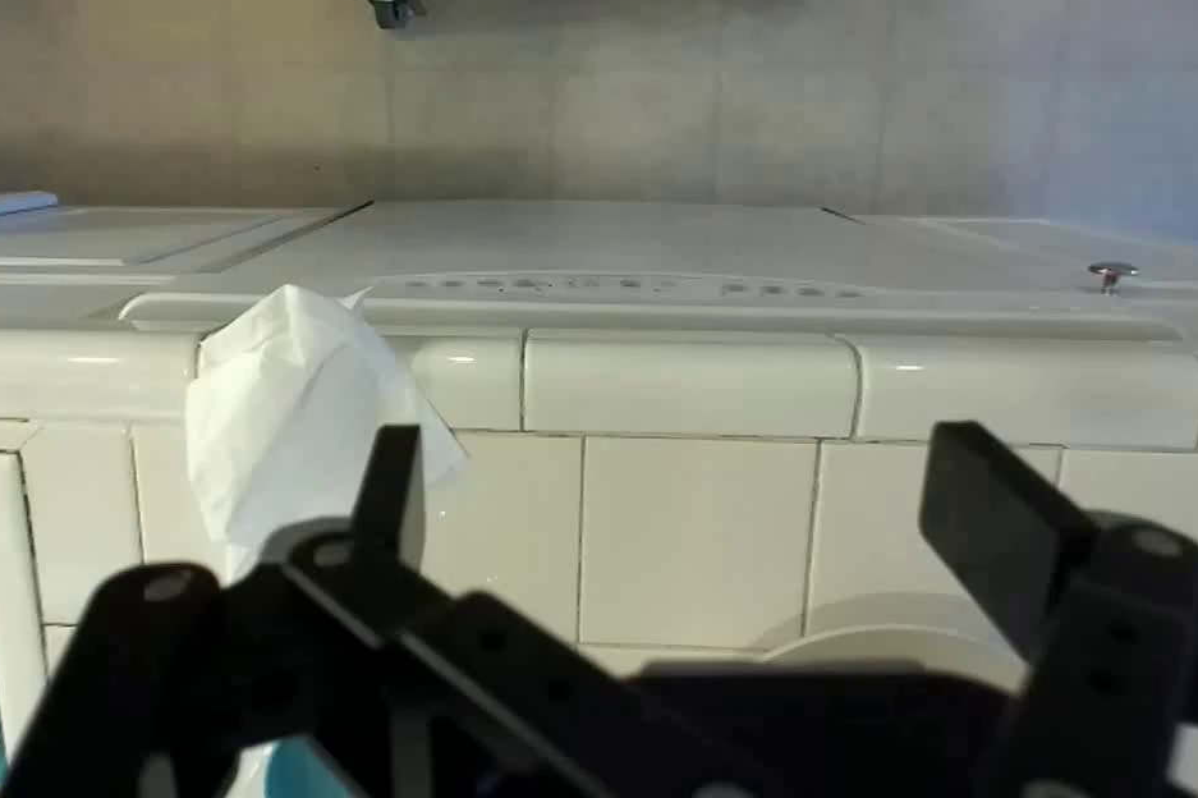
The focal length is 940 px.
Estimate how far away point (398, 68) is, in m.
1.301
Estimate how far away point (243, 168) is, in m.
1.353
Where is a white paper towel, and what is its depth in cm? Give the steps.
Position in the image: (301, 386)
Edge pixels: (188, 467), (400, 366)
Apparent span = √((400 - 188)² + (467 - 366)²) = 235 px
True span ≈ 10.2 cm
Depth = focal length · true span / apparent span = 940 · 10.2 / 235 = 40.8 cm
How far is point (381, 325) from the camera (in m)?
0.463
